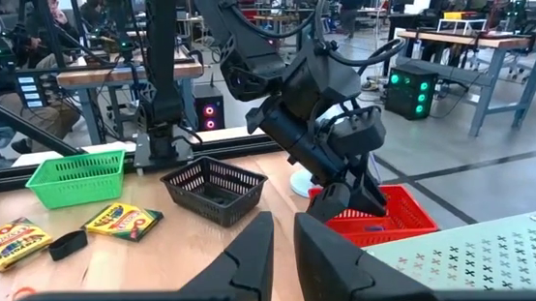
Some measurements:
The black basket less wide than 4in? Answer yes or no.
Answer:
No
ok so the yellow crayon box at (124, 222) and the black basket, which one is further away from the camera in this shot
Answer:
The black basket
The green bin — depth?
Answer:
22in
